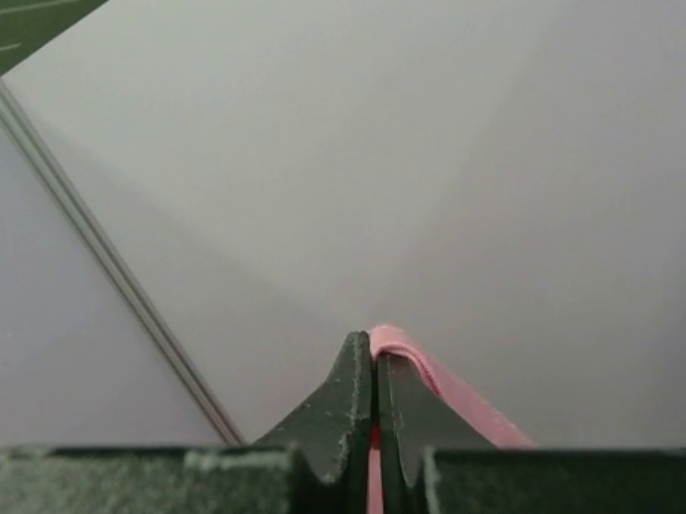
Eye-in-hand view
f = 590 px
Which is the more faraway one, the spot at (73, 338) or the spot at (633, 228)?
The spot at (73, 338)
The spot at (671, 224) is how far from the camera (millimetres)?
689 mm
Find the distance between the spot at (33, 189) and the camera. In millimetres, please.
1019 mm
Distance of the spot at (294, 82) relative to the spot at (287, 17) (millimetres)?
82 mm
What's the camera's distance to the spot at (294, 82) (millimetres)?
799 mm
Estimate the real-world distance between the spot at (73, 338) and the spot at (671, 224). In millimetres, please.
929 mm
